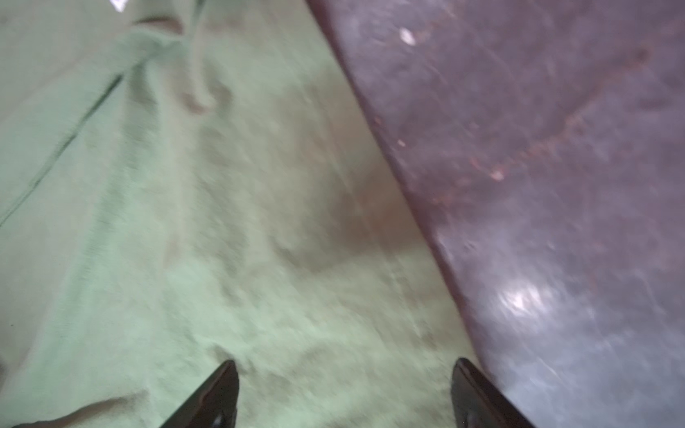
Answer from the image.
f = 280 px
Prompt: From this vantage point, how far off is the spot at [478, 47]?
A: 10.8 cm
B: 4.2 cm
C: 6.7 cm
Response: A: 10.8 cm

Prompt: Checking: how far is the spot at [486, 129] from my camera right now?
A: 11.1 cm
B: 53.4 cm
C: 117.2 cm
D: 24.3 cm
Response: A: 11.1 cm

Prompt: What's the distance from my viewpoint to the spot at [130, 415]?
A: 143.1 cm
B: 19.4 cm
C: 37.8 cm
D: 73.5 cm
Response: B: 19.4 cm

Prompt: Would the spot at [132, 55] be more than 7.5 cm from the camera in this shot?
A: Yes
B: No
Response: A: Yes

Prompt: Could you check which is nearer to the camera, the spot at [537, 230] or the spot at [188, 371]?
A: the spot at [537, 230]
B: the spot at [188, 371]
Response: A: the spot at [537, 230]

Prompt: Depth estimate for the spot at [191, 52], please.
A: 14.2 cm
B: 24.6 cm
Response: A: 14.2 cm

